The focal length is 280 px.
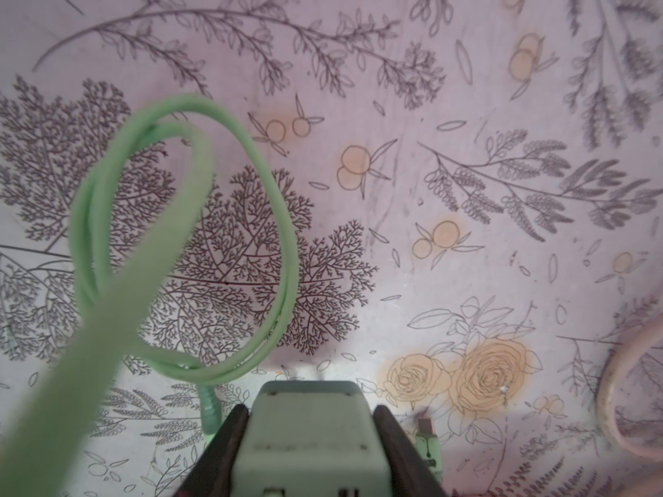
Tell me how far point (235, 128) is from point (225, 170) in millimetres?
14

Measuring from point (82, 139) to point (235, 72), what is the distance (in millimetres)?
53

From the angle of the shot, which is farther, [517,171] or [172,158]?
[517,171]

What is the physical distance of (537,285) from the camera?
12.9 centimetres

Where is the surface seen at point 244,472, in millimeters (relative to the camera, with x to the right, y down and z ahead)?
(-21, 51, 65)

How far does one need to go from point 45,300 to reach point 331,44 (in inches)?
5.12

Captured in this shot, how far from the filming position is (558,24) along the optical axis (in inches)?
3.97

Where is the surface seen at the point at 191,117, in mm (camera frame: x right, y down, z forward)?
(-46, -40, 89)

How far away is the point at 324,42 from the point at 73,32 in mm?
73

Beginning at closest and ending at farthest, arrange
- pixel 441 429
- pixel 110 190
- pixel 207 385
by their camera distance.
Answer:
pixel 110 190
pixel 207 385
pixel 441 429

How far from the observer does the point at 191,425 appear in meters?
0.118

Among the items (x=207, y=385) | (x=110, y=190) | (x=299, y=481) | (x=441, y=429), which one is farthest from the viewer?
(x=441, y=429)

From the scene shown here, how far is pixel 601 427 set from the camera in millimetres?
164

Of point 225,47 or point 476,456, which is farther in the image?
point 476,456

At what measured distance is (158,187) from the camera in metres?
0.093

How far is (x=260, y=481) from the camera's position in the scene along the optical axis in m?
0.065

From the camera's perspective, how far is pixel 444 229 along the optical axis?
0.114 metres

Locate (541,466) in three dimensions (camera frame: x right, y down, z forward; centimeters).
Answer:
(12.1, 11.8, 16.5)

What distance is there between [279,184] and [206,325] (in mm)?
59

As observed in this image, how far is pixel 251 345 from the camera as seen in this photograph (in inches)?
4.41

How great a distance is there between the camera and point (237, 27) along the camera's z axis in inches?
3.34

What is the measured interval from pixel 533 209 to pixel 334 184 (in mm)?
82
